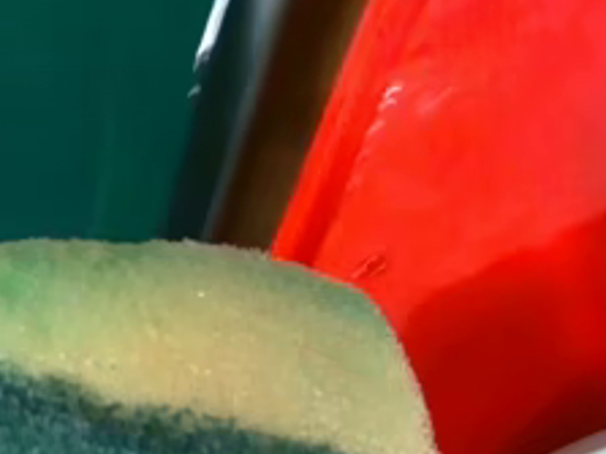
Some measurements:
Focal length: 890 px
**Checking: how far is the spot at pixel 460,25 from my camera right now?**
8.0 in or so.

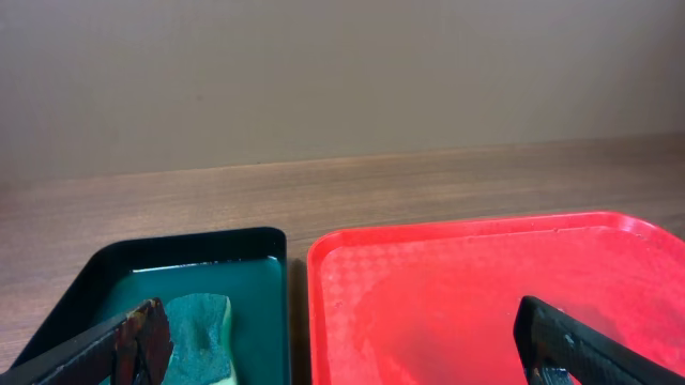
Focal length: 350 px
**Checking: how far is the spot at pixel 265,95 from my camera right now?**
21.9 in or so.

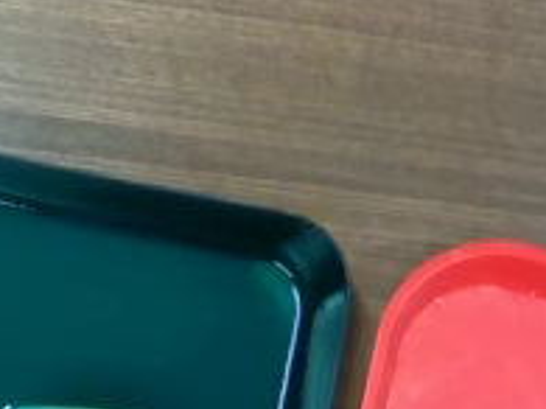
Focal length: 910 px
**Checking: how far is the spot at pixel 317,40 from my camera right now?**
15.3 in or so.

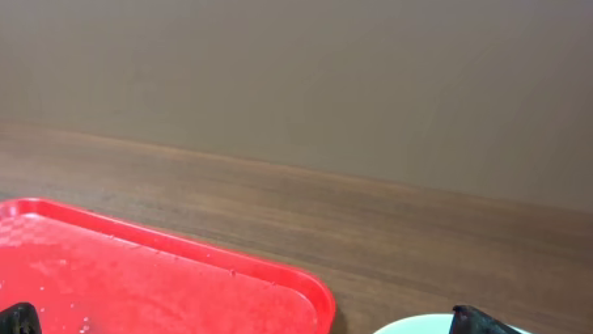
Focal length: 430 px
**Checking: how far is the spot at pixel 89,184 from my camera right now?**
22.0 in or so.

